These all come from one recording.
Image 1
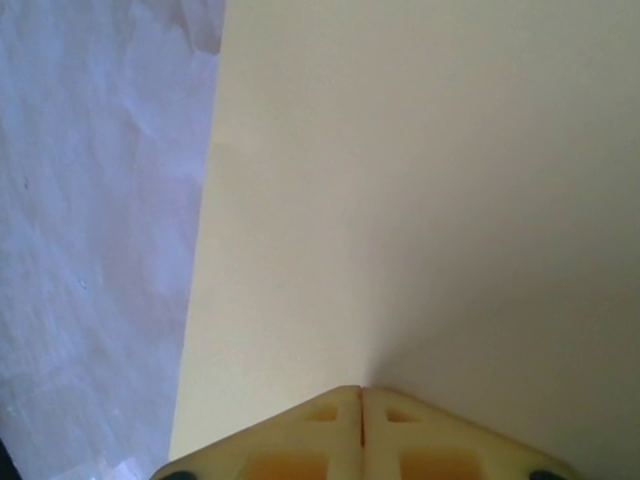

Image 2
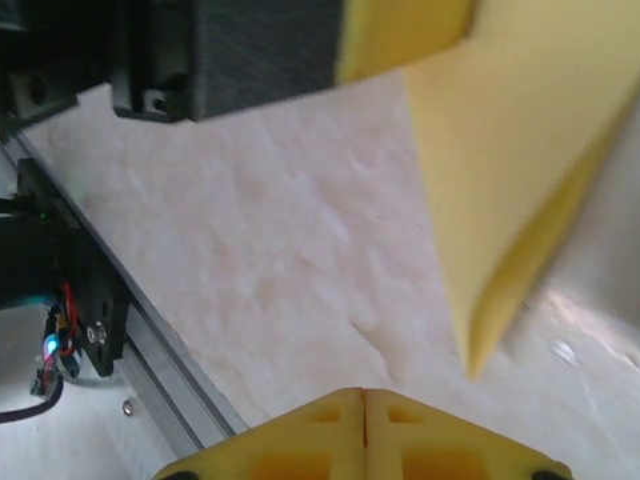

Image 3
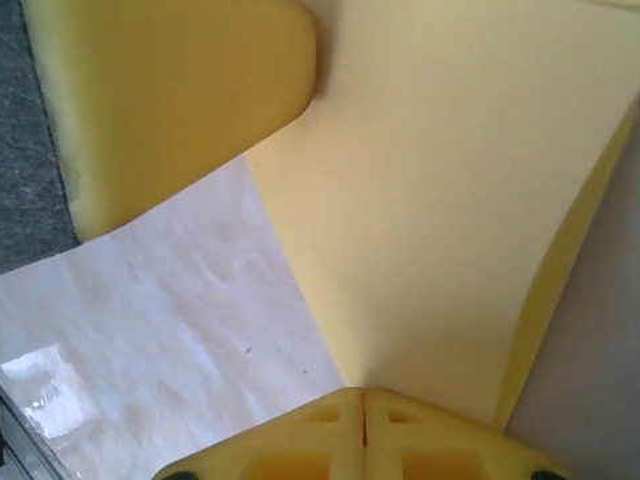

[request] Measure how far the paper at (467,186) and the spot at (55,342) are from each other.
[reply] The paper at (467,186) and the spot at (55,342) sit about 17.1 cm from each other.
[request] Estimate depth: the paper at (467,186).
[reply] In this image, the depth of the paper at (467,186) is roughly 7.0 cm.
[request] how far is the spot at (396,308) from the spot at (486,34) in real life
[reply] As the crow flies, the spot at (486,34) to the spot at (396,308) is 4.3 cm.
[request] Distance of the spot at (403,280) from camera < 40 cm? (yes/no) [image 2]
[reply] Yes.
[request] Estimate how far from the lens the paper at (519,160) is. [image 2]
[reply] Measured from the camera, the paper at (519,160) is 12.4 cm away.
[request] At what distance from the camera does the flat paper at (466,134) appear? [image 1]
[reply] The camera is separated from the flat paper at (466,134) by 7.0 cm.
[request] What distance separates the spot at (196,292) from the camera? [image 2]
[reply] Measured from the camera, the spot at (196,292) is 25.6 cm away.
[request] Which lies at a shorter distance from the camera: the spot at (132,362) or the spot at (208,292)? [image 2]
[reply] Of the two, the spot at (132,362) and the spot at (208,292), the one nearest the camera is the spot at (208,292).
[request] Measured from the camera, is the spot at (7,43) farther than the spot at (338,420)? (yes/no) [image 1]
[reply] Yes.
